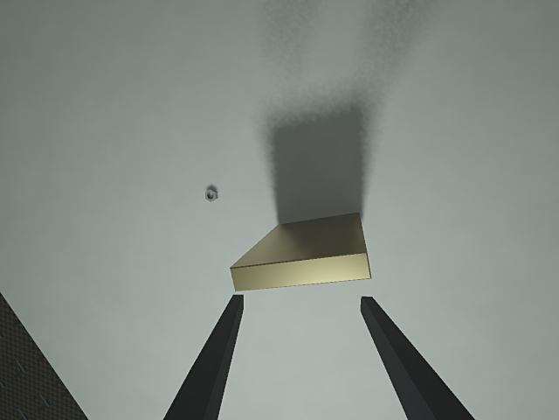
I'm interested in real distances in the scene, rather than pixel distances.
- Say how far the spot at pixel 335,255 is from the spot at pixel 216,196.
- Approx. 0.192 metres.
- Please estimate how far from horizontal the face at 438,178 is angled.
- Approx. 0 degrees.
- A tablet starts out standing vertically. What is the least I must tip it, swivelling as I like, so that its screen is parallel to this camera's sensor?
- Approx. 73 degrees.
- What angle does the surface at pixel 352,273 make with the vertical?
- Approx. 90 degrees.
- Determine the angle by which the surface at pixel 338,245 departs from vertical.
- Approx. 0 degrees.
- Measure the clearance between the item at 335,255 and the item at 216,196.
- Approx. 0.076 metres.
